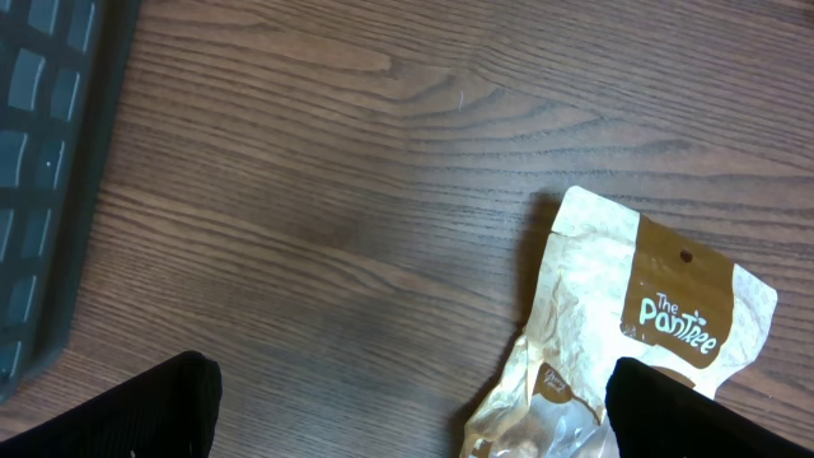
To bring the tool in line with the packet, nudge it right.
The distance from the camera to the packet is 20.5 cm.
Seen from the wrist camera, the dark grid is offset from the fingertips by 18.5 cm to the left.
